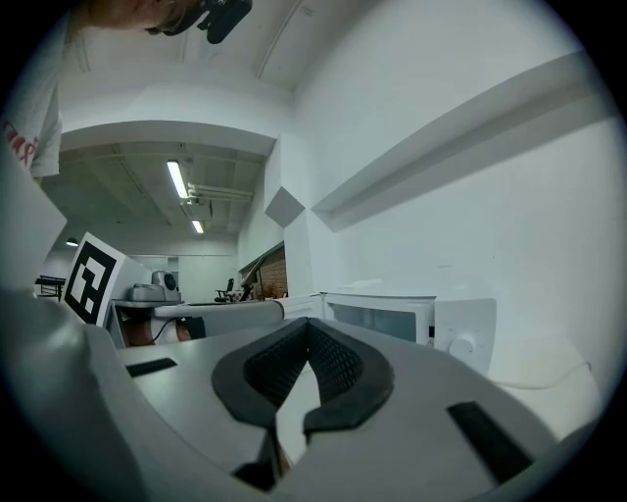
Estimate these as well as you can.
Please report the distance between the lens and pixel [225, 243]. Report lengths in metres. It's roughly 4.765m from the lens.
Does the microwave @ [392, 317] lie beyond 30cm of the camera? yep
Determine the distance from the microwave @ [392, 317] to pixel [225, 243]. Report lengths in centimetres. Around 545.5cm, point to point.
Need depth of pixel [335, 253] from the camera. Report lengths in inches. 36.0in or so.
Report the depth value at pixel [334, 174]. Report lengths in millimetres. About 703mm from the camera.
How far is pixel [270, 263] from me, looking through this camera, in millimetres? 2119mm, roughly.
